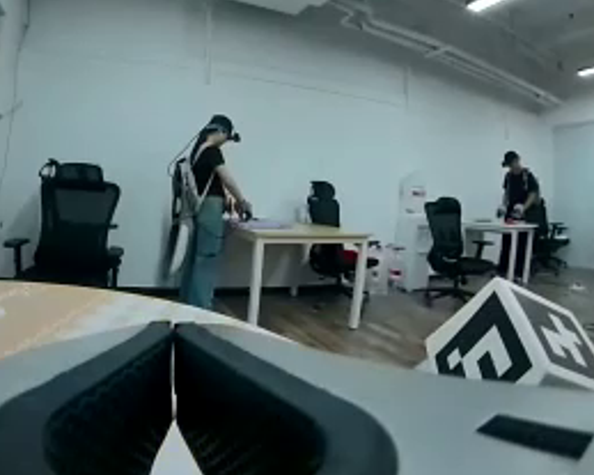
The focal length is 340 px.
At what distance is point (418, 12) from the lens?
4083 millimetres

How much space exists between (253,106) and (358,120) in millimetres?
1327

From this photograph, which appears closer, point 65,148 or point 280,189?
point 65,148

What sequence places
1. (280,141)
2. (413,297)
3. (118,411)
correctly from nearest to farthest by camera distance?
(118,411)
(280,141)
(413,297)

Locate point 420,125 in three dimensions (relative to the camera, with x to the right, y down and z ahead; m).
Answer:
(1.646, -1.366, 4.469)

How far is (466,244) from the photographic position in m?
4.837

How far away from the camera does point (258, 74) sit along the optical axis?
3.192 metres

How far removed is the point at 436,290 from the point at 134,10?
4205mm

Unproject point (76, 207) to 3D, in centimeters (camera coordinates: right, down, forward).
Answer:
(-133.3, -13.7, 183.1)

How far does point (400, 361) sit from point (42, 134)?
10.429ft

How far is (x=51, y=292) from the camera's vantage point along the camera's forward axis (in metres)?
0.654

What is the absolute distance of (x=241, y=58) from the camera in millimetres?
3076

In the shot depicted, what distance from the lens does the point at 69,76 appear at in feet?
7.384

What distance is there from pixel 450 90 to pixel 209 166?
3.992m

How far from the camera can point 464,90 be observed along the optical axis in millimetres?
4969

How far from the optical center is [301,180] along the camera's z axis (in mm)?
3603

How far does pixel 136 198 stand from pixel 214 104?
1.157 m

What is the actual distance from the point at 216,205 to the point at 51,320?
6.424 feet

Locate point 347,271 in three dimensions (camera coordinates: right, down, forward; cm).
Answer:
(46.4, 31.7, 339.2)

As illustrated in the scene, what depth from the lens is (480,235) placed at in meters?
4.876

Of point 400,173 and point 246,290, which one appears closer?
point 246,290

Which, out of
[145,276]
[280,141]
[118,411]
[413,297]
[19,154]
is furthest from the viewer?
[413,297]

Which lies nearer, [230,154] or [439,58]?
[230,154]
